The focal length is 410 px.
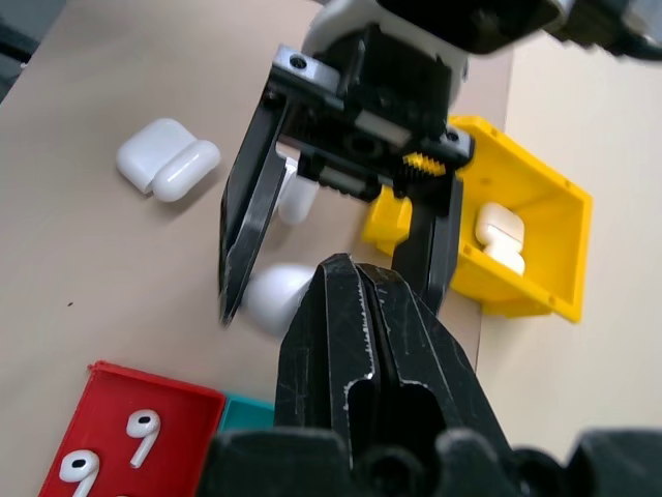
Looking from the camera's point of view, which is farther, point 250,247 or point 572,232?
point 572,232

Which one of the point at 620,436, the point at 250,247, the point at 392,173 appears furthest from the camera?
the point at 392,173

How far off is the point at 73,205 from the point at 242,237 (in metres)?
0.18

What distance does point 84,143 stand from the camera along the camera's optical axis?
250 millimetres

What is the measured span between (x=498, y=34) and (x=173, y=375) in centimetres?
22.9

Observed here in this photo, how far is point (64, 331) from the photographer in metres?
0.22

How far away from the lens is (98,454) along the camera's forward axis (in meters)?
0.21

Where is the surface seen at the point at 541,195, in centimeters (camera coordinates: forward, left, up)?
(34.6, -18.2, 4.4)

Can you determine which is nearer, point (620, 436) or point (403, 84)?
point (620, 436)

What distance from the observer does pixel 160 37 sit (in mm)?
287

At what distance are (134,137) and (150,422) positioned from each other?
0.548ft

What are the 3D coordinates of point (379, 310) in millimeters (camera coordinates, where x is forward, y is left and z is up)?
(71, -9, -11)

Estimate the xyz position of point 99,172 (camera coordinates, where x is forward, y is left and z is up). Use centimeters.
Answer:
(24.9, 13.9, 4.6)

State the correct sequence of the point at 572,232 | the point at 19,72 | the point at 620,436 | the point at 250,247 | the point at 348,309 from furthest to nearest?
the point at 572,232 → the point at 19,72 → the point at 250,247 → the point at 348,309 → the point at 620,436

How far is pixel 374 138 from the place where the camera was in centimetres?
13.4

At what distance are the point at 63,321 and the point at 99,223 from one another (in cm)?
5.9

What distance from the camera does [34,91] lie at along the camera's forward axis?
24.6 centimetres

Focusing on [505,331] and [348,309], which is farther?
[505,331]

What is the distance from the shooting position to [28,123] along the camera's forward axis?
0.787ft

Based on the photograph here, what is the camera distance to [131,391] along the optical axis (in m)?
0.22

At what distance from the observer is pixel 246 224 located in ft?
0.38

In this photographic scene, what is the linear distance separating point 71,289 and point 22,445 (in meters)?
0.08

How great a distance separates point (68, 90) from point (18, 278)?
120 mm
